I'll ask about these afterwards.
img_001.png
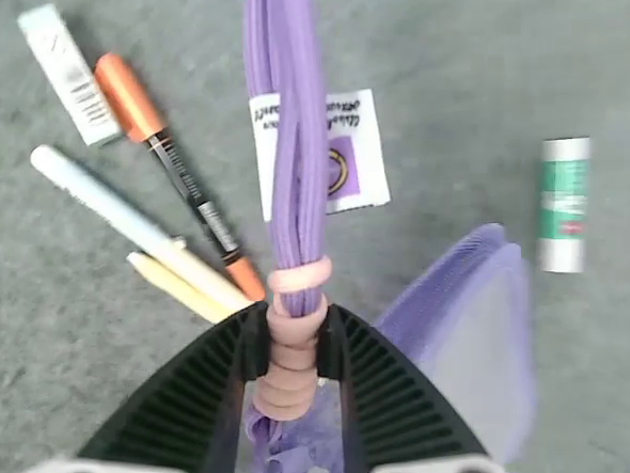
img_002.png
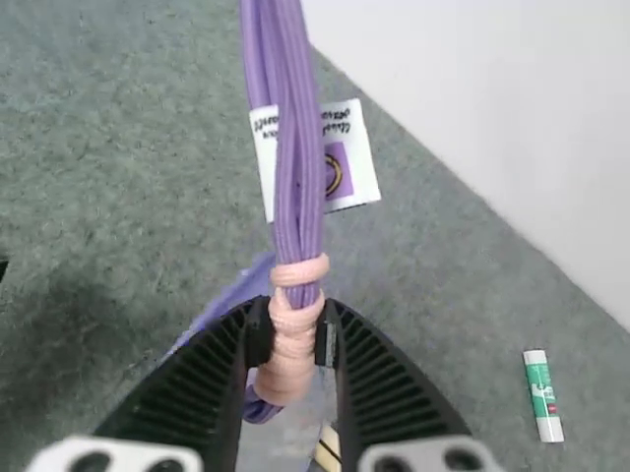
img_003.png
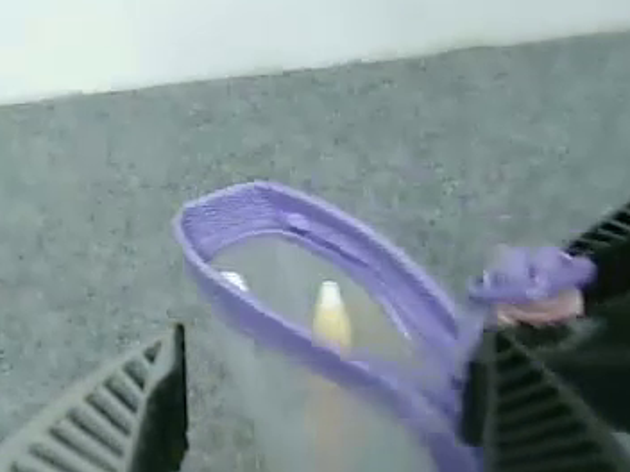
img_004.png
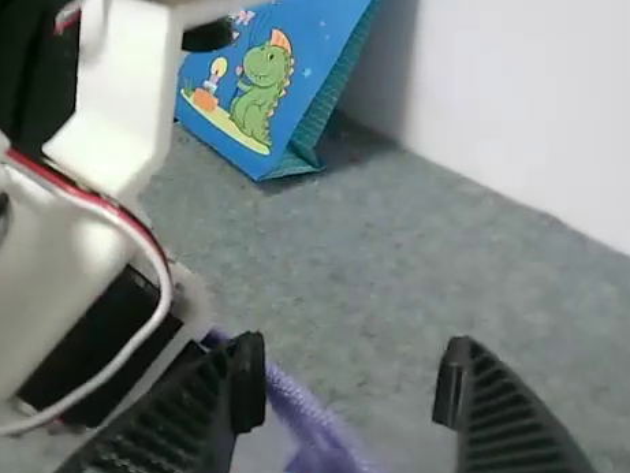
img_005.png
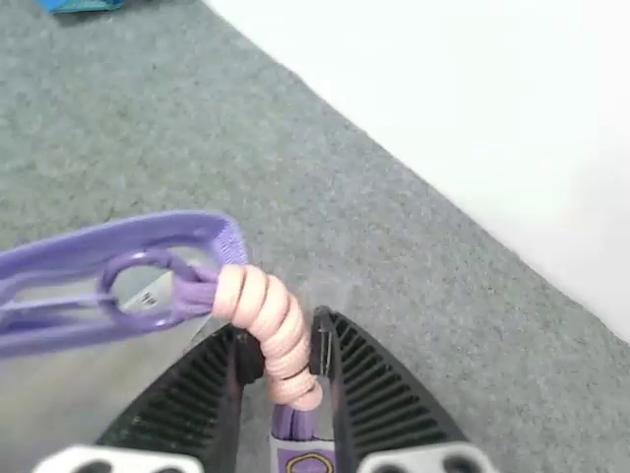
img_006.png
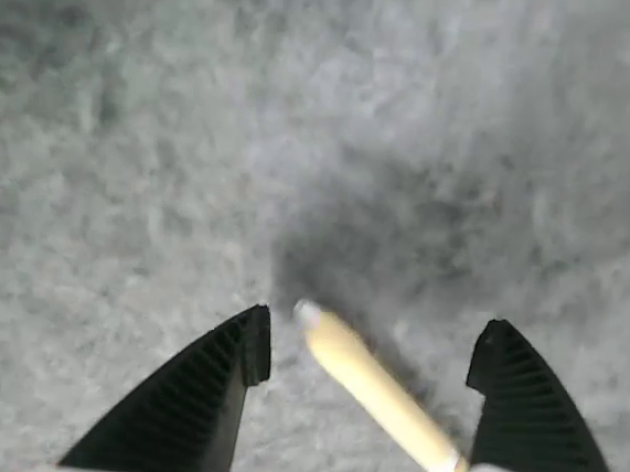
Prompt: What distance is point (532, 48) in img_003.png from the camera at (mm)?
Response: about 660mm

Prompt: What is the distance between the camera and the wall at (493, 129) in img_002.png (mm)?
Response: about 446mm

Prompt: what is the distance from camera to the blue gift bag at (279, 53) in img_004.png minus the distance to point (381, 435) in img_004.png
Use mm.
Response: about 220mm

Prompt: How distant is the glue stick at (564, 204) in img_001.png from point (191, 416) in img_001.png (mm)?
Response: about 277mm

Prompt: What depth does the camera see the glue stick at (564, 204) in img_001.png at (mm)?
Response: about 297mm

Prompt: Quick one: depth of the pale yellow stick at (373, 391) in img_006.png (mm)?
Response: about 133mm

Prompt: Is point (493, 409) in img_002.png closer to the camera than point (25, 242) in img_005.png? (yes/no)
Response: no

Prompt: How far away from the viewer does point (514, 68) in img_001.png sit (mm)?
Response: about 288mm

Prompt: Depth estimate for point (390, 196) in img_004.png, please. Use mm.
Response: about 564mm

